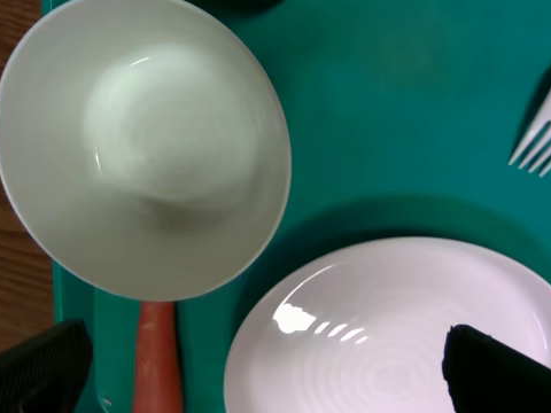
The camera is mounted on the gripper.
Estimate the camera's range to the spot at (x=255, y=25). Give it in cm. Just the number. 16.8
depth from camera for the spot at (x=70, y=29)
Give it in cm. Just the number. 13.4
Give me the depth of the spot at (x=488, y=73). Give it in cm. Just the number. 16.6
